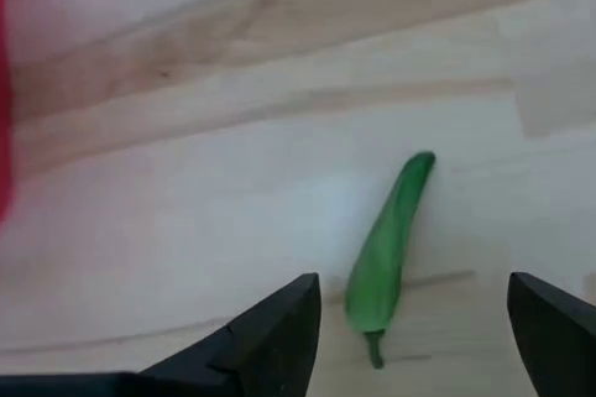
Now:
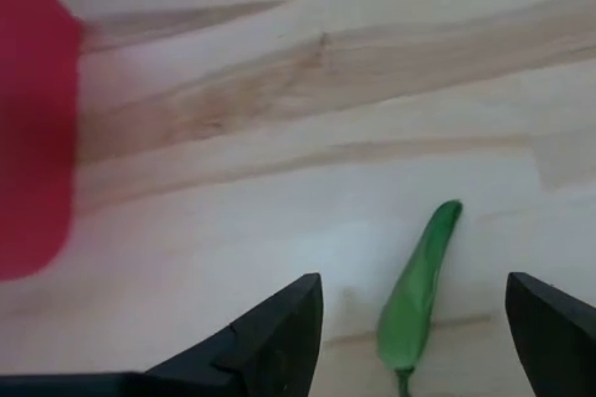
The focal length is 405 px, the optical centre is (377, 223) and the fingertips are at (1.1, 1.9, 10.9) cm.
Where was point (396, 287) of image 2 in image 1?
[364, 248]
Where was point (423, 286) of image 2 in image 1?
[392, 245]
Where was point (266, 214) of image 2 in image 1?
[224, 173]
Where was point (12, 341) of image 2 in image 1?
out of view
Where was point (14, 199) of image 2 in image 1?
out of view
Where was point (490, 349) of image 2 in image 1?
[468, 306]
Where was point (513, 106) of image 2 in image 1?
[490, 46]
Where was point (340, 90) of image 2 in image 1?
[300, 32]
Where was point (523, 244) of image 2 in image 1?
[501, 196]
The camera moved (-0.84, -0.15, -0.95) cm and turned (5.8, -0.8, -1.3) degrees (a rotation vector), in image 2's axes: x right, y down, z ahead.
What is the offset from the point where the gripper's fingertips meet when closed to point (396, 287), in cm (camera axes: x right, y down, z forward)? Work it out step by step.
In image 1: (364, 248)
Lens distortion: small
Without the rotation = (364, 248) rotated by (-5.8, 0.8, 1.3) degrees = (369, 289)
Parallax in x = 369 - 396 = -27 px
Pixels from centre = 369 - 377 = -8 px
Depth = (focal length × move right - pixels from centre × move ahead) / parallax = (405 × (-0.84) - (-8) × (-0.95)) / (-27) = (-340.2 - 7.6) / (-27) = -347.8 / (-27) = 12.9 cm
Right of the camera = (x - centre x) × depth / focal length = (396 - 377) × 12.9 / 405 = 0.6 cm
Down from the camera = (y - centre y) × depth / focal length = (287 - 223) × 12.9 / 405 = 2.0 cm
Offset = (right, down, depth) - fingertips = (0.6, 2.0, 12.9) - (1.1, 1.9, 10.9) = (-0.5, 0.1, 2.0) cm
Between the fingers? no
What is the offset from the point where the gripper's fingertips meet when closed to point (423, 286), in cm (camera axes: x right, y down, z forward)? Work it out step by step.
In image 1: (392, 245)
Lens distortion: small
Without the rotation = (392, 245) rotated by (-5.8, 0.8, 1.3) degrees = (397, 287)
Parallax in x = 397 - 423 = -26 px
Pixels from centre = 397 - 377 = 20 px
Depth = (focal length × move right - pixels from centre × move ahead) / parallax = (405 × (-0.84) - 20 × (-0.95)) / (-26) = (-340.2 - (-19)) / (-26) = -321.2 / (-26) = 12.4 cm
Right of the camera = (x - centre x) × depth / focal length = (423 - 377) × 12.4 / 405 = 1.4 cm
Down from the camera = (y - centre y) × depth / focal length = (286 - 223) × 12.4 / 405 = 1.9 cm
Offset = (right, down, depth) - fingertips = (1.4, 1.9, 12.4) - (1.1, 1.9, 10.9) = (0.3, 0.0, 1.5) cm
Between the fingers? maybe
